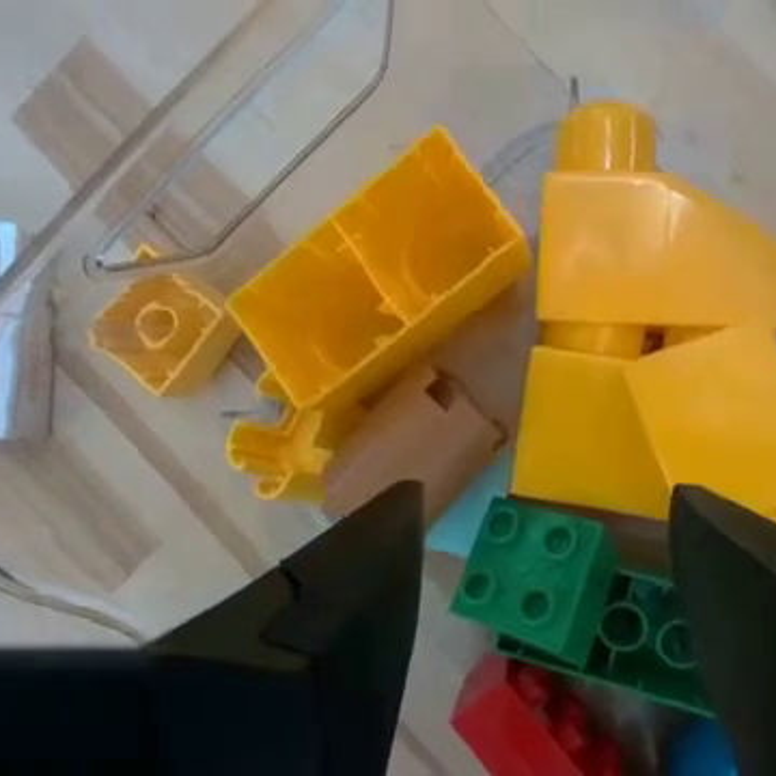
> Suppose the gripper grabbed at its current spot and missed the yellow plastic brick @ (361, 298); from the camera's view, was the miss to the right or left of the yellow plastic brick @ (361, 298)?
Right.
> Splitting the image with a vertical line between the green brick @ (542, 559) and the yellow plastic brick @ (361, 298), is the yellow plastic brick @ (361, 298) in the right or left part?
Left.
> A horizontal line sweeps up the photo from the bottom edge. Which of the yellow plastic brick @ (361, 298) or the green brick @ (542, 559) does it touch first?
The green brick.
